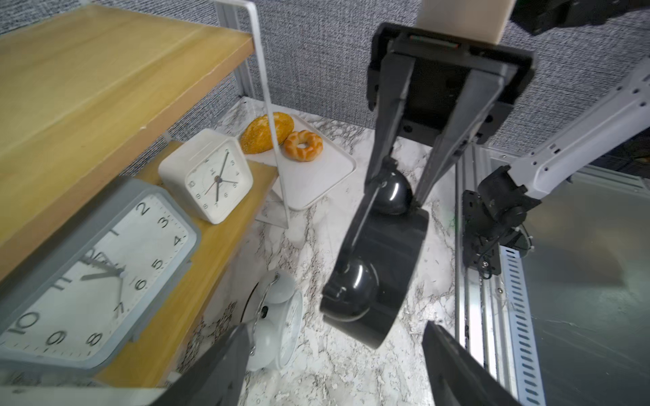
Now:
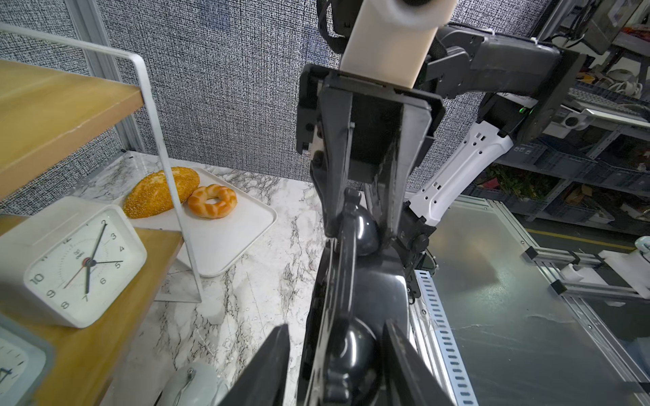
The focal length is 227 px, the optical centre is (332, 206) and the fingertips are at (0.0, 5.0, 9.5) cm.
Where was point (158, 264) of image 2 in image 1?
[260, 190]
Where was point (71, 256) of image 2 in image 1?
[209, 172]
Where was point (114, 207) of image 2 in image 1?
[233, 139]
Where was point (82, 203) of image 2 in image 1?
[214, 134]
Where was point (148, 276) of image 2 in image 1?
[253, 198]
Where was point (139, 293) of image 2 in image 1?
[247, 209]
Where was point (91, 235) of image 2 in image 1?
[219, 160]
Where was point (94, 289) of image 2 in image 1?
[221, 199]
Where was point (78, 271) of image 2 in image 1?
[212, 184]
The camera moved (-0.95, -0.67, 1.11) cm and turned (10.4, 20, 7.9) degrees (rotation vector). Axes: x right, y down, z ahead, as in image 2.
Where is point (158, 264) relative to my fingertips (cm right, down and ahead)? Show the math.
Same point in image 1: (260, 190)
Lens distortion: small, but non-square pixels can throw off triangulation
Depth by eye ≈ 26.7 cm
Right of the camera ≈ -20.5 cm
Down from the camera ≈ 6.4 cm
Offset = (right, down, depth) − fingertips = (-20.5, 6.4, 26.7) − (0.0, 5.0, 9.5) = (-20.5, 1.4, 17.2) cm
Is that point where the fingertips would close? no
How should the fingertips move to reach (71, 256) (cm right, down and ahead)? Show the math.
Same point in image 1: (209, 172)
Lens distortion: small, but non-square pixels can throw off triangulation
Depth by eye ≈ 19.0 cm
Right of the camera ≈ -21.9 cm
Down from the camera ≈ 3.9 cm
Offset = (right, down, depth) − fingertips = (-21.9, 3.9, 19.0) − (0.0, 5.0, 9.5) = (-21.9, -1.1, 9.5) cm
Is that point where the fingertips would close? no
